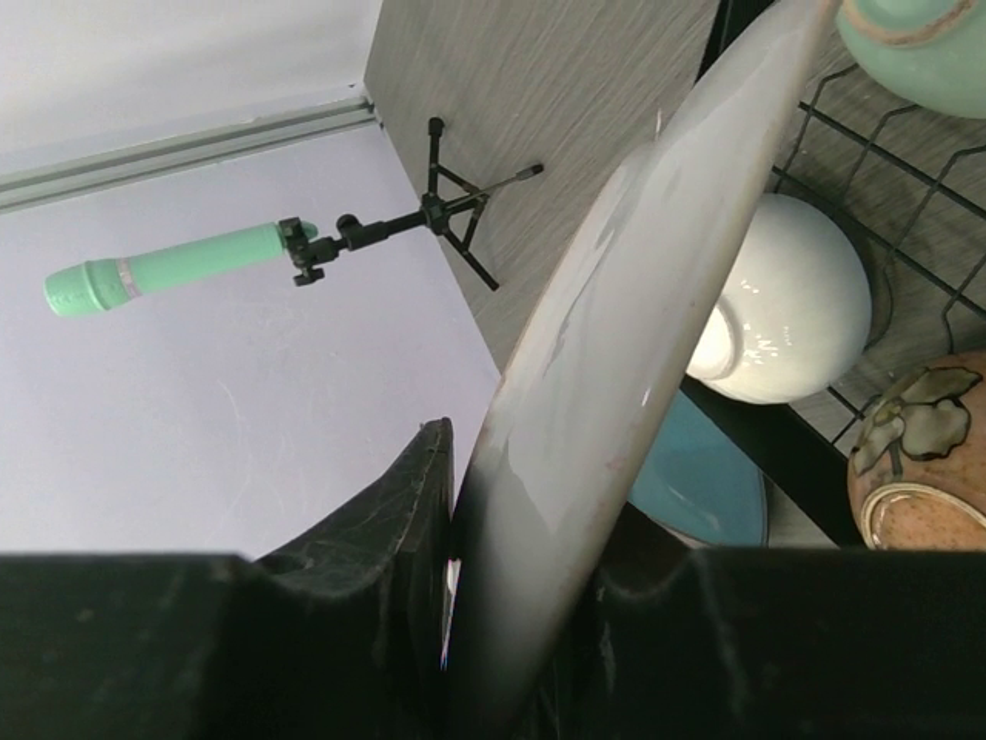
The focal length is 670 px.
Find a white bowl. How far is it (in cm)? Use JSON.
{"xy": [784, 338], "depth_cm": 32.5}
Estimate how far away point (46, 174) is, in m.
0.749
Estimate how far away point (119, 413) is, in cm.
74.5
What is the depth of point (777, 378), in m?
0.341
